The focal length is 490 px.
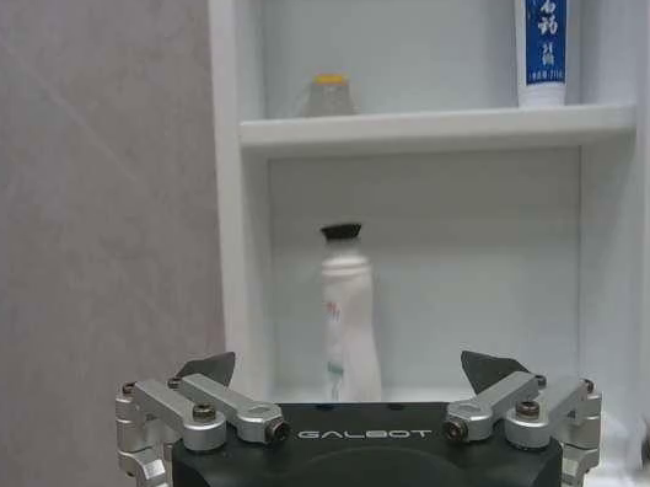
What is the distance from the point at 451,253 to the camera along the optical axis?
423mm

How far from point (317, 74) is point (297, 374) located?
0.882ft

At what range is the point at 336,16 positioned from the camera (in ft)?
1.372

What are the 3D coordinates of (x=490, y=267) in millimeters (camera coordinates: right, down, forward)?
(144, 21, 420)

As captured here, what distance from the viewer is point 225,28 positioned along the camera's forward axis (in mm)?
332

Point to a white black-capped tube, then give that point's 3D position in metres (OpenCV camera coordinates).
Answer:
(345, 319), at (0.015, 0.056, 0.360)

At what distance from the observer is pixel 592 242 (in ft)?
1.250

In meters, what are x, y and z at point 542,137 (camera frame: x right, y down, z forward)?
(0.155, -0.076, 0.344)

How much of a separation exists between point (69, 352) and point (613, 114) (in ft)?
1.662

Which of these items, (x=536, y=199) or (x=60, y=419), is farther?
(x=60, y=419)

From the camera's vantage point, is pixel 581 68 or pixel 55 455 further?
pixel 55 455

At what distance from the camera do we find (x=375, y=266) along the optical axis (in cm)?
43.2

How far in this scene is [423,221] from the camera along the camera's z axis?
42.5 cm

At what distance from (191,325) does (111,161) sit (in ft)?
0.569

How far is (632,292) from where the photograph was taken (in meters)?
0.317

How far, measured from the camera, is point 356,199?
43.0 centimetres

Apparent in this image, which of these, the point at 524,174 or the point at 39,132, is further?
the point at 39,132

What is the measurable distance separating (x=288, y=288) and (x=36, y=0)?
0.362 meters
